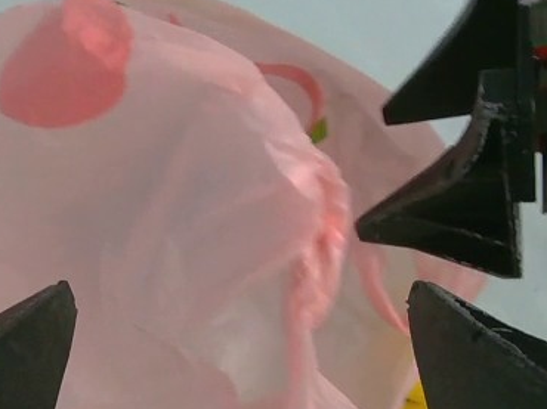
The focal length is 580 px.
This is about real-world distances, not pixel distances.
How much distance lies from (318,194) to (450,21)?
581mm

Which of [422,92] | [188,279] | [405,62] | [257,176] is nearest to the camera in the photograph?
[257,176]

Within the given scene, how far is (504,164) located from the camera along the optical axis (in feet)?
0.733

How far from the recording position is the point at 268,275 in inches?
7.44

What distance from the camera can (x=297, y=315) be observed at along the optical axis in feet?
0.635

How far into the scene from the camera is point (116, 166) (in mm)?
210

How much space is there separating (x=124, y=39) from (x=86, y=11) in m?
0.016

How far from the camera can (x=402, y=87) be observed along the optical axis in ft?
1.106

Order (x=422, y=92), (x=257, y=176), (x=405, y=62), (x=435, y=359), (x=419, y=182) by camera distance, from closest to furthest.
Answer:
(x=435, y=359)
(x=257, y=176)
(x=419, y=182)
(x=422, y=92)
(x=405, y=62)

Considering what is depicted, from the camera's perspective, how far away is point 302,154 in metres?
0.181

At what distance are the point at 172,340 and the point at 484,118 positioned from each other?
14.1cm

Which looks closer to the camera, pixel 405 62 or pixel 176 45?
pixel 176 45

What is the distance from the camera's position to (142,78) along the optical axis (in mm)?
190

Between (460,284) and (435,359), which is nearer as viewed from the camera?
(435,359)

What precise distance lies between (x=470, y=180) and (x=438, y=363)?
123mm

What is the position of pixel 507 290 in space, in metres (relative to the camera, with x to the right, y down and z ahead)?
(0.220, 0.081, 0.552)

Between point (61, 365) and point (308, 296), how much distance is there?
84 millimetres

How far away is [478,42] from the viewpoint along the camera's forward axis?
0.995 ft

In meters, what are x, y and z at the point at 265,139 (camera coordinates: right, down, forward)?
(-0.003, -0.020, 0.179)

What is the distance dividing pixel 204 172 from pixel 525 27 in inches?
5.13

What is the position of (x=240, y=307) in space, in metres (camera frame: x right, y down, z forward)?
(-0.012, 0.035, 0.198)

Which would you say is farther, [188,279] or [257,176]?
[188,279]

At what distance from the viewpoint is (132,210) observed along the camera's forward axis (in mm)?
212
